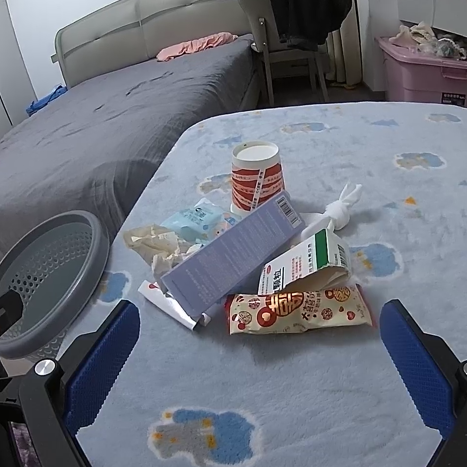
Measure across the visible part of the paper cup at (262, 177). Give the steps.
Actual span ~ 5.7 cm
Endpoints: (232, 177), (283, 178)
Span in pixels = sqrt((283 - 232)**2 + (178 - 177)**2) = 51 px
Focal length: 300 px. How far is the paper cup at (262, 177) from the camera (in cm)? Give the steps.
Depth = focal length * actual span / span in pixels = 300 * 5.7 / 51 = 33.5 cm
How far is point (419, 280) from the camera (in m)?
0.26
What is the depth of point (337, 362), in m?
0.22
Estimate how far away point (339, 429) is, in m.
0.18
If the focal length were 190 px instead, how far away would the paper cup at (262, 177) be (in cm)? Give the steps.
Depth = focal length * actual span / span in pixels = 190 * 5.7 / 51 = 21.2 cm
